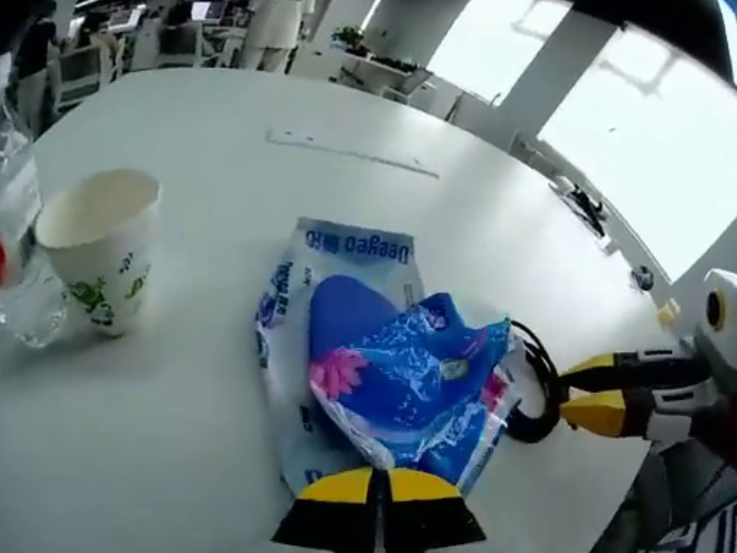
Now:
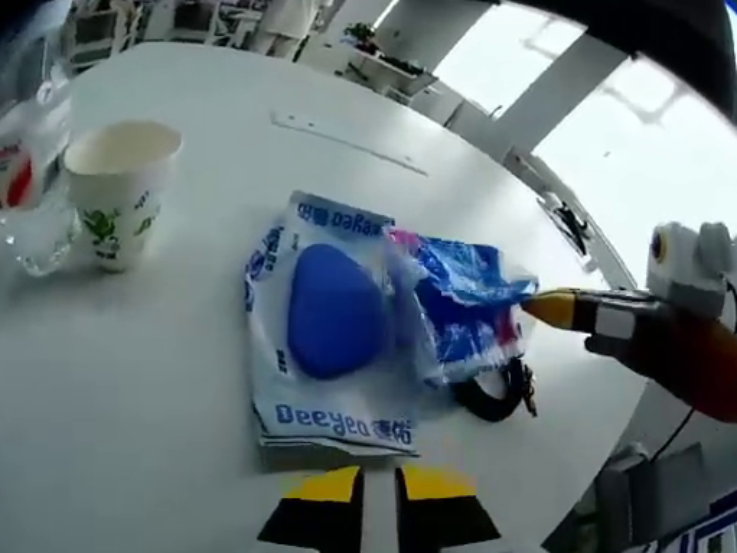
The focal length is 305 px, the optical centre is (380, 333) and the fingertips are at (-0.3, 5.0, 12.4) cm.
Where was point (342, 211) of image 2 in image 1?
[355, 235]
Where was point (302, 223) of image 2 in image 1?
[312, 252]
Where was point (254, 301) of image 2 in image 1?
[269, 353]
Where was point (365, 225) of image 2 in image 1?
[382, 247]
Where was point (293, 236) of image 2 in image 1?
[304, 270]
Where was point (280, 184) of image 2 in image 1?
[282, 209]
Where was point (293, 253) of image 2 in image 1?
[306, 289]
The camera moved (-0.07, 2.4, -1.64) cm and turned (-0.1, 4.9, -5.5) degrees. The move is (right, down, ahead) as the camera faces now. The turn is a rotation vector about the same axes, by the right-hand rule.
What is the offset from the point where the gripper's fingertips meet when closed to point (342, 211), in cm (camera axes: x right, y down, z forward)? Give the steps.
Match in image 1: (355, 235)
Lens distortion: too large to triangulate
Depth ≈ 25.2 cm
Right of the camera ≈ -3.3 cm
Down from the camera ≈ -10.8 cm
From the fingertips = (right, down, depth) - fingertips = (-3.3, -10.8, 25.2) - (-0.3, 5.0, 12.4) = (-3.0, -15.8, 12.8) cm
Between the fingers? no
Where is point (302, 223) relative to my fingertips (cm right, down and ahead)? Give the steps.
Match in image 1: (312, 252)
Lens distortion: too large to triangulate
Depth ≈ 23.7 cm
Right of the camera ≈ -6.5 cm
Down from the camera ≈ -9.3 cm
From the fingertips = (right, down, depth) - fingertips = (-6.5, -9.3, 23.7) - (-0.3, 5.0, 12.4) = (-6.2, -14.3, 11.3) cm
Between the fingers? no
